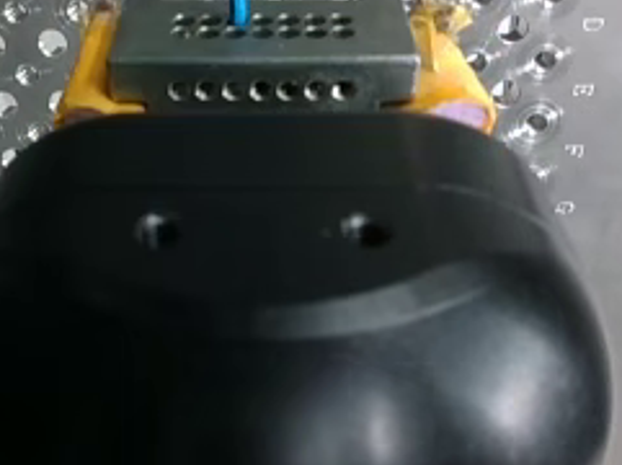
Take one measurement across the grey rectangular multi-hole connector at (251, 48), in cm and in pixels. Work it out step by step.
Physical size ≈ 4.7 cm
Edge pixels: (112, 50), (416, 47)
Size in the image = √((416 - 112)² + (50 - 47)²) = 304 px
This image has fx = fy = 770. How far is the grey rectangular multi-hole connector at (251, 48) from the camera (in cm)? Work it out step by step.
Distance = focal length × physical size / size in the image = 770 × 4.7 / 304 = 11.9 cm
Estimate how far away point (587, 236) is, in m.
0.261
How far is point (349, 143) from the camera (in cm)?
8.7
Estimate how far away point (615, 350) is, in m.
0.280
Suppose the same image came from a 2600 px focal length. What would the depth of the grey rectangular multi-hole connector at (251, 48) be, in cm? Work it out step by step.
Distance = focal length × physical size / size in the image = 2600 × 4.7 / 304 = 40.2 cm
